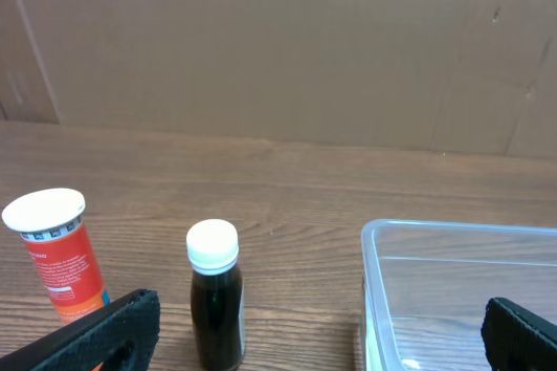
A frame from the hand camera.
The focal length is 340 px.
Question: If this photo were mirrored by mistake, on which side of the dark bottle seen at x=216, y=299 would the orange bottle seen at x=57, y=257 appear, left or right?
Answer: Right

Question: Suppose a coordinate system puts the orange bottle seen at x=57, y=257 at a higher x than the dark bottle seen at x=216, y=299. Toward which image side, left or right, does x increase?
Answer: Left

